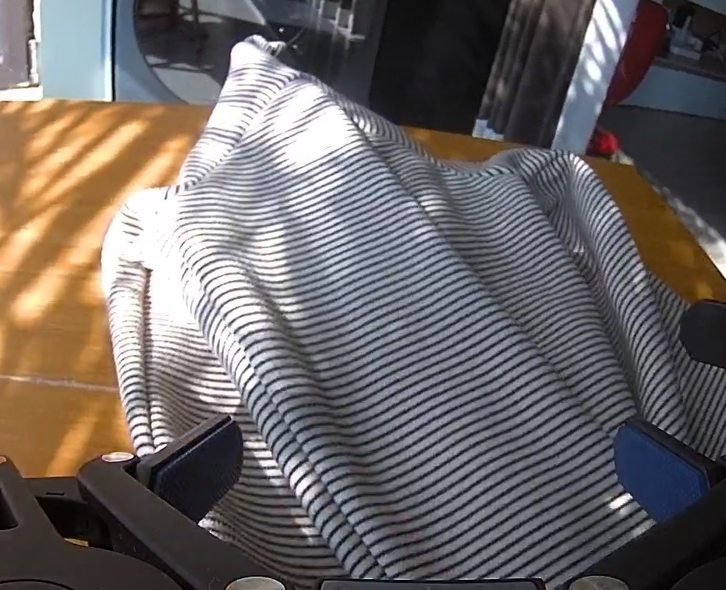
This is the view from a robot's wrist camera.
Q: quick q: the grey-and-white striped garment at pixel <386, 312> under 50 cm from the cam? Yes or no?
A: yes
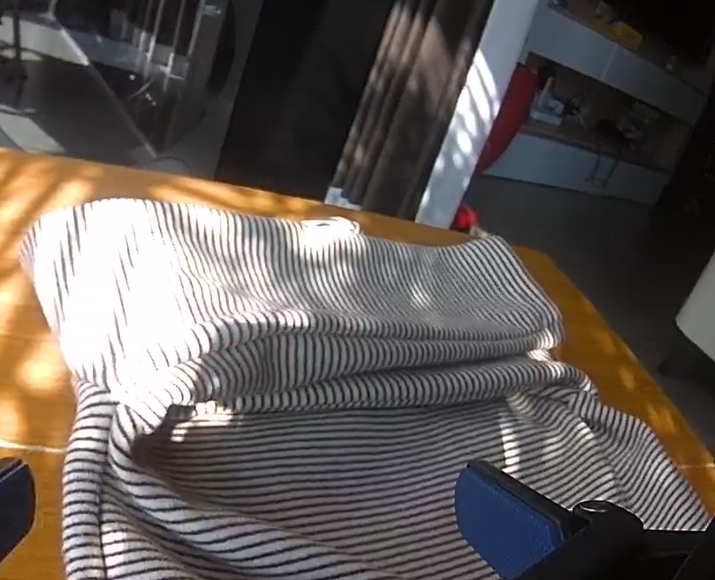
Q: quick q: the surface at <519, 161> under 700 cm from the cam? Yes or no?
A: yes
